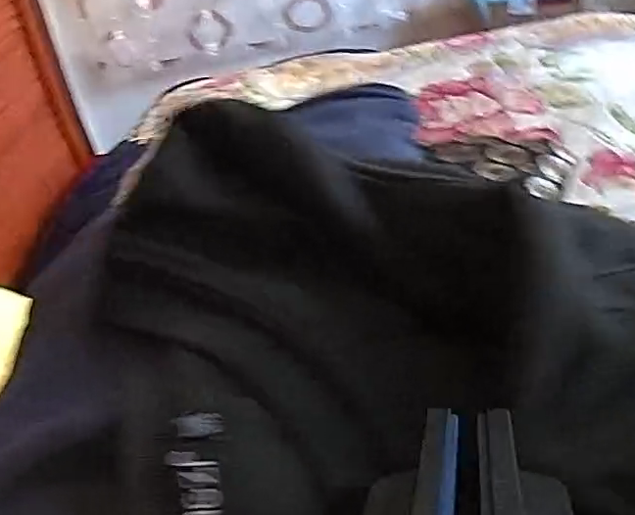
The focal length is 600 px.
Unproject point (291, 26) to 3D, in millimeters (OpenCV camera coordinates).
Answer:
(-111, -739, 1864)

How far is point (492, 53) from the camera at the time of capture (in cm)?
114.7

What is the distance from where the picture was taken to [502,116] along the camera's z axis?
3.085 ft

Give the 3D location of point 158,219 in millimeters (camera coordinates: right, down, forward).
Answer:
(-47, -11, 174)

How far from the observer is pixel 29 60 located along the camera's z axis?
0.951 meters

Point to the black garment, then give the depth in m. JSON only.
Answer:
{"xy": [483, 261], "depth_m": 0.146}

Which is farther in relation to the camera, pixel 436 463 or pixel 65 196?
pixel 65 196

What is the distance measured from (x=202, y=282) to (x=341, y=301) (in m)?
0.038

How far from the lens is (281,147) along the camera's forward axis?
169mm

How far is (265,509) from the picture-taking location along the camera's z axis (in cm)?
12.1

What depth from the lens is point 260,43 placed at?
6.231 feet

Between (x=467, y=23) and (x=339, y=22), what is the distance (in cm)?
41.7

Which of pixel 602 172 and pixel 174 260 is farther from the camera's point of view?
pixel 602 172

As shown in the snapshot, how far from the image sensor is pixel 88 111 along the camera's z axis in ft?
6.654

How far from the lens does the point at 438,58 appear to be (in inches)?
46.48

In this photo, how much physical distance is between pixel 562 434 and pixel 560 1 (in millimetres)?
1774

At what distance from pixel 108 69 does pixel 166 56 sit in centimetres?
21.6

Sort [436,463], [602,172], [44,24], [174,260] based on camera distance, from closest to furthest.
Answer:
[436,463], [174,260], [602,172], [44,24]
